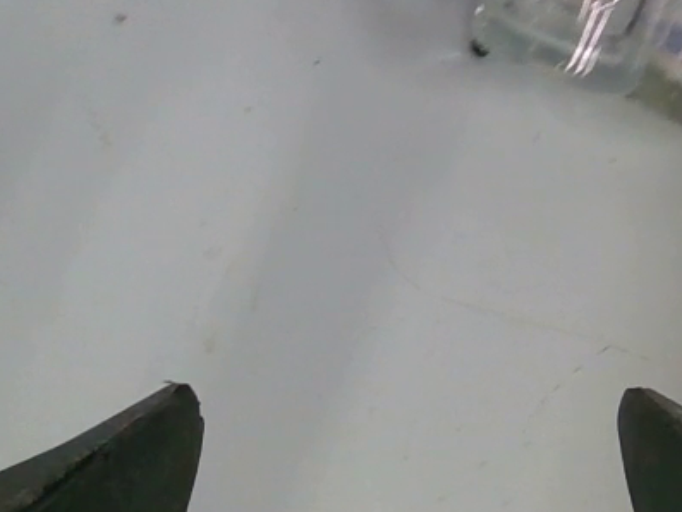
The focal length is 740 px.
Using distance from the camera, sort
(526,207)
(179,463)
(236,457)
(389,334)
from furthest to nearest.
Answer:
(526,207) → (389,334) → (236,457) → (179,463)

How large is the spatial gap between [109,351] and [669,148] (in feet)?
1.088

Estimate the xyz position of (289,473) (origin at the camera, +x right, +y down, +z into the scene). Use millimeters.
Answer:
(-24, 104, 350)

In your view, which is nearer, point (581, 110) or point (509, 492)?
point (509, 492)

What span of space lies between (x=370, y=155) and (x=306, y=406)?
0.458 feet

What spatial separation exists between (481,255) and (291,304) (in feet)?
0.347

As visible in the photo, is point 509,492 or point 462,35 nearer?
point 509,492

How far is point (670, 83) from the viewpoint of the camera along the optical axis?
0.376 m

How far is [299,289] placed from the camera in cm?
37.9

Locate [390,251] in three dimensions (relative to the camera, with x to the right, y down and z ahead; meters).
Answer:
(0.027, -0.002, 0.390)

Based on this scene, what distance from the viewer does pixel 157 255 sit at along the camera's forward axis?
37.7 cm

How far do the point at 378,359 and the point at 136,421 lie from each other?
25.5cm

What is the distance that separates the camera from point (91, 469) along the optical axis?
0.337ft

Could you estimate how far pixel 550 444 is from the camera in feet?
1.202

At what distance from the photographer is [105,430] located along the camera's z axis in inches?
4.68

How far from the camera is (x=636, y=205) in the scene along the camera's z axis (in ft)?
1.360

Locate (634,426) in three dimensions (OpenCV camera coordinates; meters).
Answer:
(0.055, 0.032, 0.132)

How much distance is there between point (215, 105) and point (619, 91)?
211 mm

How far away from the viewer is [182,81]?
408 millimetres

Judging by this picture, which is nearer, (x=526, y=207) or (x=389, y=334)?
(x=389, y=334)

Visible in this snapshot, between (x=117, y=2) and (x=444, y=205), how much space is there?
20.6cm

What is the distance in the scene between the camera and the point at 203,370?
362mm

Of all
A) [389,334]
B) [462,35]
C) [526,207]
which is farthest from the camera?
[462,35]
